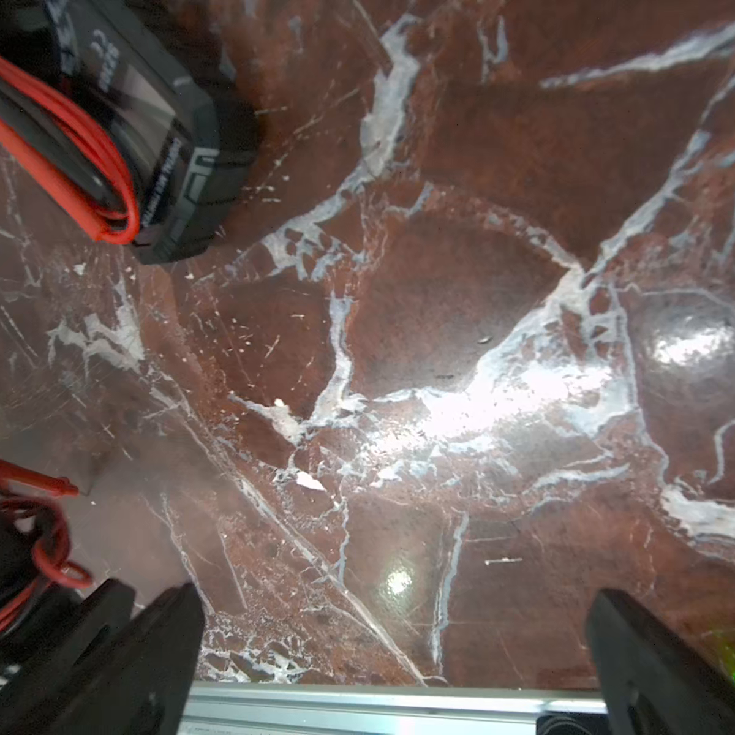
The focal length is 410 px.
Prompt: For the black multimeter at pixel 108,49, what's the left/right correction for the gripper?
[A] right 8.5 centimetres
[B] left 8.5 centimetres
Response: B

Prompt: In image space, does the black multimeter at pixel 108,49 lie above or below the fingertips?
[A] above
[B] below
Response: A

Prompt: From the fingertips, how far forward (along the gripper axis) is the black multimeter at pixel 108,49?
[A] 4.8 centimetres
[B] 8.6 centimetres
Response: B

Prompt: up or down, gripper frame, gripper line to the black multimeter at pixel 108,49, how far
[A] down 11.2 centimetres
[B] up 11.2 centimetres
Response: B

